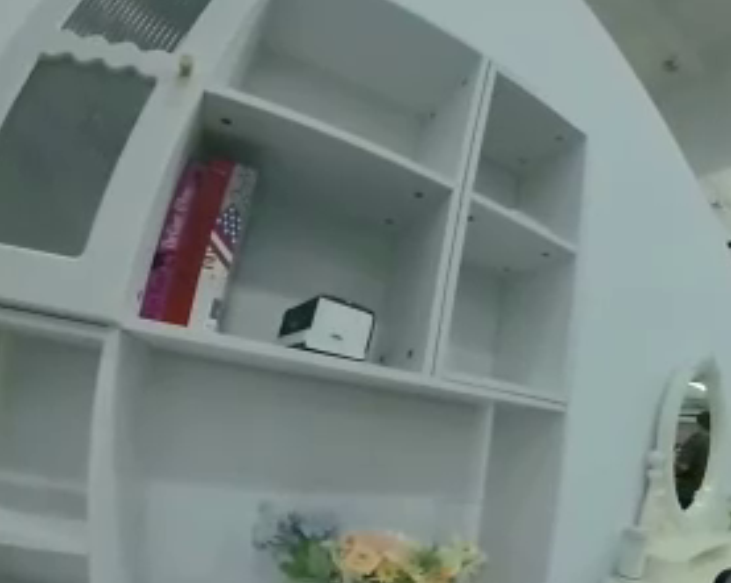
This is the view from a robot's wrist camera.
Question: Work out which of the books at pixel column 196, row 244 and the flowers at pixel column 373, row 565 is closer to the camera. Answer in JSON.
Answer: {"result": "flowers"}

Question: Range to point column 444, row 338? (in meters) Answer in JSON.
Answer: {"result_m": 0.601}

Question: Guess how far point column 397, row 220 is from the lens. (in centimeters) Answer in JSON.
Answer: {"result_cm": 80.8}

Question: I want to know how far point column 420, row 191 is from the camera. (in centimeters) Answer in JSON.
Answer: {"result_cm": 69.5}

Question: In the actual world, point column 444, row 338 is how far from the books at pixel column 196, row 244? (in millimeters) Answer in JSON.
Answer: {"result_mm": 378}

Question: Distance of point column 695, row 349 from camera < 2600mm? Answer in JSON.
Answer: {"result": true}

